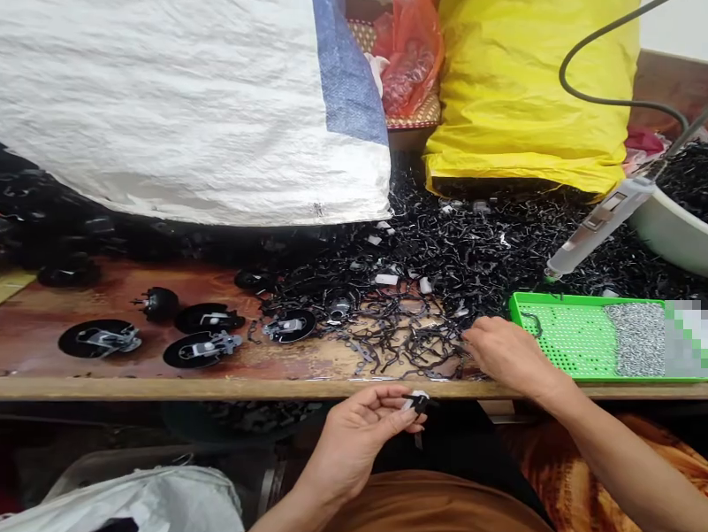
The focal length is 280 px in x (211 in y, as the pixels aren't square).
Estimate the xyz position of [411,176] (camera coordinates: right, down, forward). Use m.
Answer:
(0.110, -0.224, 0.531)

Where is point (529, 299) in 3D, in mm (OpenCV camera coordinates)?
(234, 61, 331)

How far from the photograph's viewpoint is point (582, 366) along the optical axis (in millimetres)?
276

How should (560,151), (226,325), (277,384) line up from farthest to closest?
(560,151)
(226,325)
(277,384)

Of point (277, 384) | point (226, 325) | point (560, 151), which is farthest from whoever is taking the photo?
point (560, 151)

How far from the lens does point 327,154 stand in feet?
1.218

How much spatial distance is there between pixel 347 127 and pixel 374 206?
5.24 inches

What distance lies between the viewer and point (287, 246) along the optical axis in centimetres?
45.7

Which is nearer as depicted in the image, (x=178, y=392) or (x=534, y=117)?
(x=178, y=392)

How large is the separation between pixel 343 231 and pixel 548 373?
354mm

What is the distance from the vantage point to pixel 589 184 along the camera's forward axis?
1.157 feet

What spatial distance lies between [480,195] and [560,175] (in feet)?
0.426

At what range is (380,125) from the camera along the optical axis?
398 millimetres

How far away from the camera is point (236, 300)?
0.419 m

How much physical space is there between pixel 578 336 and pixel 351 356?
299 mm

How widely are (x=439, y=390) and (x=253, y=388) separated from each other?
0.190 meters

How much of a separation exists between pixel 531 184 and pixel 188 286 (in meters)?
0.548

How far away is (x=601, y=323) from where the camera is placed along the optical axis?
1.031ft

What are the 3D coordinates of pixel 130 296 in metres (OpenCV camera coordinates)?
(-0.259, 0.051, 0.441)

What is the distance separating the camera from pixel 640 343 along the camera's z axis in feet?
0.895

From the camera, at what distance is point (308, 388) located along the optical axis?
12.28 inches

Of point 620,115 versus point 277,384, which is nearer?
point 277,384

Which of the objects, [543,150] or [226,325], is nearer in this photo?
[226,325]
